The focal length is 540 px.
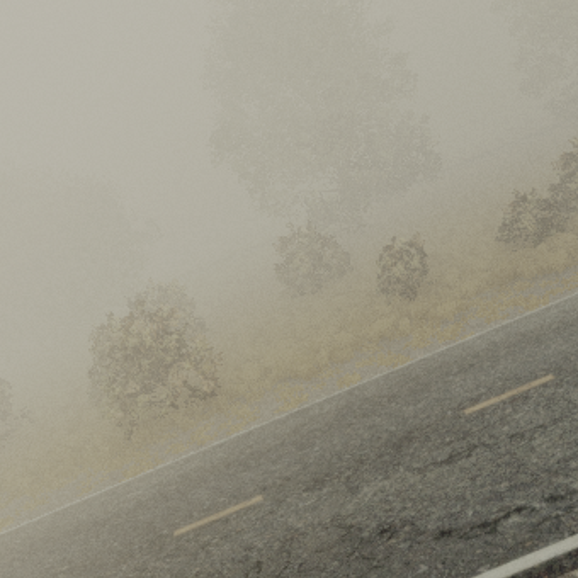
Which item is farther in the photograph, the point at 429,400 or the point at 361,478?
the point at 429,400

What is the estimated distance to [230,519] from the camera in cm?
966

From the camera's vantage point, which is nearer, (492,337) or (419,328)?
(492,337)

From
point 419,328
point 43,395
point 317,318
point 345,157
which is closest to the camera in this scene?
point 419,328

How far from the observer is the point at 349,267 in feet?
87.2

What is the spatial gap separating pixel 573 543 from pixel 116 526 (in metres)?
8.65

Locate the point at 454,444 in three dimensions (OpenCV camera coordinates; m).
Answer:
(2.83, 2.67, 9.18)

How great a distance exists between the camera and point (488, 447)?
8.72 m

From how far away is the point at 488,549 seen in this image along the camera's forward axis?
6822 millimetres

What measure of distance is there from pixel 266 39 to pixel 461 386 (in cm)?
2850

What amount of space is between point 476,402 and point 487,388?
0.51m

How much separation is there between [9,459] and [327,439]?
1418 centimetres

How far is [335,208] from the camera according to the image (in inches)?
1281

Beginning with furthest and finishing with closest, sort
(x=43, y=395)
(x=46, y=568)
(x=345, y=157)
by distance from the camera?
(x=345, y=157), (x=43, y=395), (x=46, y=568)

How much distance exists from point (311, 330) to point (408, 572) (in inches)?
498

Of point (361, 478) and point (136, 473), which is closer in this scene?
point (361, 478)

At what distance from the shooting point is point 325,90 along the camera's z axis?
114 feet

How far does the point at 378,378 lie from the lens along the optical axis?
13.4m

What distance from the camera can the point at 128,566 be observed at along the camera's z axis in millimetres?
9475

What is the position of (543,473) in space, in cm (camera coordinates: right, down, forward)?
(365, 267, 772)
